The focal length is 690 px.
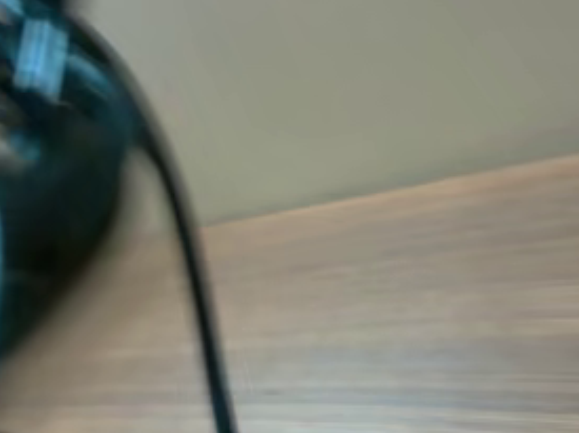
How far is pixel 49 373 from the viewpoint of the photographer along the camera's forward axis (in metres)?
0.716

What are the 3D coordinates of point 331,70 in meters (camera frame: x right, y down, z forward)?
(0.036, -0.122, 0.576)

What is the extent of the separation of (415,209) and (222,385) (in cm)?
21.2

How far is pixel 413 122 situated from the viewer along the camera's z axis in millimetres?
571

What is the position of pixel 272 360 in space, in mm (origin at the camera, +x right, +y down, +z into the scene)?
(-12, 108, 510)

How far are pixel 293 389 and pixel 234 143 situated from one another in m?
0.301

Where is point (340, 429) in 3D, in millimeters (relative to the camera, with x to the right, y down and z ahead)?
(31, 130, 410)

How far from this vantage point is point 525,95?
19.94 inches

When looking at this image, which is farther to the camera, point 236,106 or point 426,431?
point 236,106

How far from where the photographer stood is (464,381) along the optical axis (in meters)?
0.386

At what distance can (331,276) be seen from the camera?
0.558 m

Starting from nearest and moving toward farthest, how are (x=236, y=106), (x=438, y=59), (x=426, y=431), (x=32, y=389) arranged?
(x=426, y=431), (x=438, y=59), (x=236, y=106), (x=32, y=389)

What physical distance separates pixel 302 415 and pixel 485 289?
14.5 cm

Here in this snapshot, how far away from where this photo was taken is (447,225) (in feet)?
1.709

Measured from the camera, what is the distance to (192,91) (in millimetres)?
669

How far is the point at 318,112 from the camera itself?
613 mm

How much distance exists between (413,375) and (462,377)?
0.034m

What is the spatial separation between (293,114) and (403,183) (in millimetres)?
118

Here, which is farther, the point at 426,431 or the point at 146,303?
the point at 146,303

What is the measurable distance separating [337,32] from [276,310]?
0.755 feet

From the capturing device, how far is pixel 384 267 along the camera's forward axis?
0.525m

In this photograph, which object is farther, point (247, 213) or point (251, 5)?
point (247, 213)

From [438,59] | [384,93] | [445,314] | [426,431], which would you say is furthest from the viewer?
[384,93]
